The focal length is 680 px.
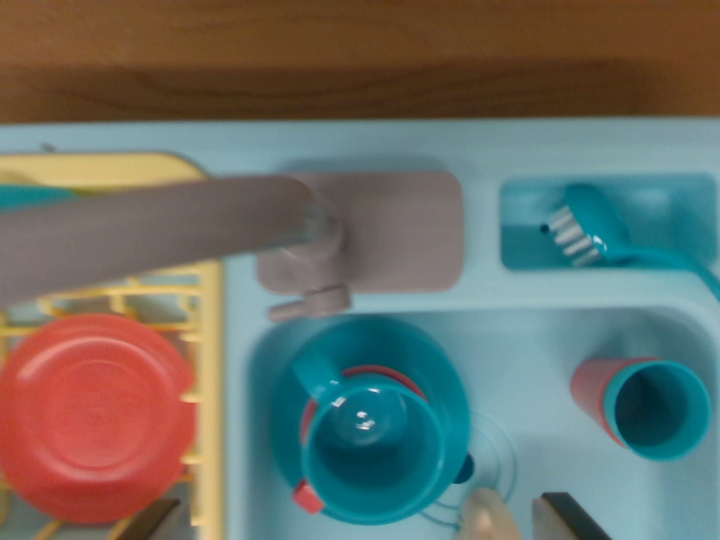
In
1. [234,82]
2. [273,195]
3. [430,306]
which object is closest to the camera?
[273,195]

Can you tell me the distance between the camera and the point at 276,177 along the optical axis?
156 mm

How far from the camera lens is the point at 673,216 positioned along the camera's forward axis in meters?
0.331

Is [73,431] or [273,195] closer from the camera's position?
[273,195]

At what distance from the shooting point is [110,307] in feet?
1.110

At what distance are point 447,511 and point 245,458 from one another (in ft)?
0.396

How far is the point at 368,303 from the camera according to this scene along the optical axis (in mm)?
283

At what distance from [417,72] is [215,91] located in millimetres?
114

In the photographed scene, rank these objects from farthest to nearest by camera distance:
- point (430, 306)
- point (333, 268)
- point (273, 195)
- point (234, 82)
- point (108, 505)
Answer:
1. point (234, 82)
2. point (108, 505)
3. point (430, 306)
4. point (333, 268)
5. point (273, 195)

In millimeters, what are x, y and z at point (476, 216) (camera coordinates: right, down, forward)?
(47, -25, 288)

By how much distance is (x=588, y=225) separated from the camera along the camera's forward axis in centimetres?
29.8

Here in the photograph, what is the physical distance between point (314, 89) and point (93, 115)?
12.3cm

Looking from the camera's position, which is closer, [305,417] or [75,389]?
[305,417]

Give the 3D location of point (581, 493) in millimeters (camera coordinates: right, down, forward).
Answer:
(111, 111, 355)

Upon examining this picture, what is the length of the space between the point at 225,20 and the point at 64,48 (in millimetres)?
91

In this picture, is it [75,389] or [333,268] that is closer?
[333,268]

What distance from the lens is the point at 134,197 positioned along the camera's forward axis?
0.131 meters

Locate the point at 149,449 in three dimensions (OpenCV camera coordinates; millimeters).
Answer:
(-102, 82, 329)

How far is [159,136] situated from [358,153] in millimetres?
83

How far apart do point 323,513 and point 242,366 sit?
96 millimetres

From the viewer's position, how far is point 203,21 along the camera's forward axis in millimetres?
387

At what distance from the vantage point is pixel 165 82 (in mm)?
386

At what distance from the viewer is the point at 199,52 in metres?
0.387
